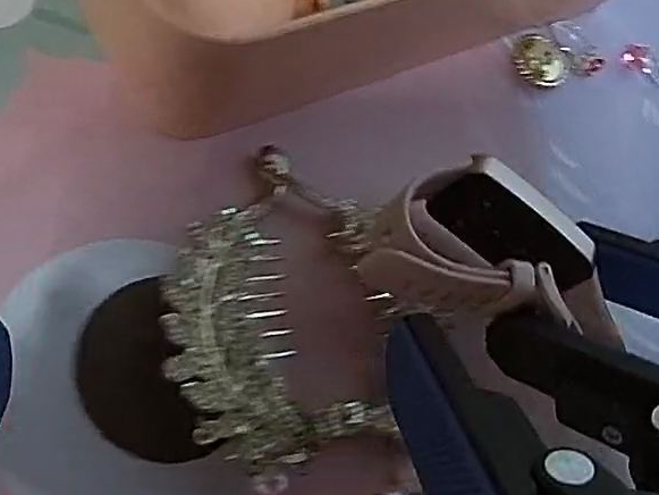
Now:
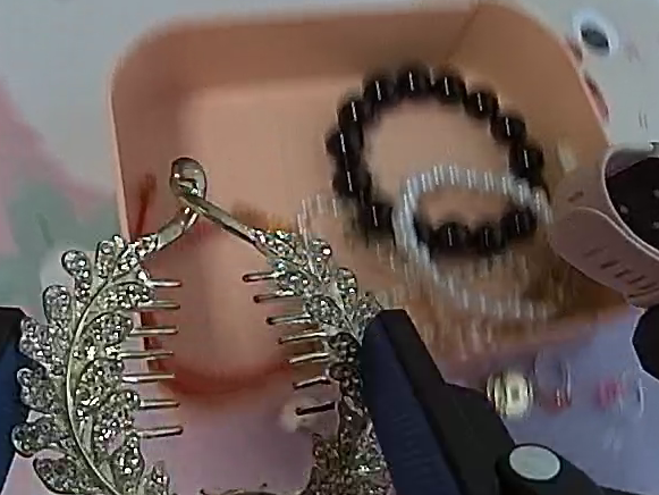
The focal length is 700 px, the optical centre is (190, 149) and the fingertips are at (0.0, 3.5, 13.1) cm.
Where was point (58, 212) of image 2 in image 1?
out of view
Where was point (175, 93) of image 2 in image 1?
out of view
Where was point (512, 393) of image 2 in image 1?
[545, 60]
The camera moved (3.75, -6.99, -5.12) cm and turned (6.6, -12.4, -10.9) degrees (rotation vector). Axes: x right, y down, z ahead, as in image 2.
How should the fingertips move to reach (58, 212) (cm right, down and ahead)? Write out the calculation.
In image 1: out of view, so can't triangulate
Depth by eye ≈ 25.2 cm
Right of the camera = (x - centre x) * depth / focal length = (58 - 190) * 25.2 / 700 = -4.8 cm
Down from the camera = (y - centre y) * depth / focal length = (212 - 149) * 25.2 / 700 = 2.3 cm
From the fingertips = (right, down, depth) - fingertips = (-4.8, 2.3, 25.2) - (0.0, 3.5, 13.1) = (-4.8, -1.2, 12.1) cm
Between the fingers? no
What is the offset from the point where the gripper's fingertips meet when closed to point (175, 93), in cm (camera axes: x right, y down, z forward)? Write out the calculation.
In image 1: out of view, so can't triangulate
Depth by eye ≈ 27.1 cm
Right of the camera = (x - centre x) * depth / focal length = (175 - 190) * 27.1 / 700 = -0.6 cm
Down from the camera = (y - centre y) * depth / focal length = (93 - 149) * 27.1 / 700 = -2.2 cm
From the fingertips = (right, down, depth) - fingertips = (-0.6, -2.2, 27.1) - (0.0, 3.5, 13.1) = (-0.6, -5.7, 14.0) cm
Between the fingers? no
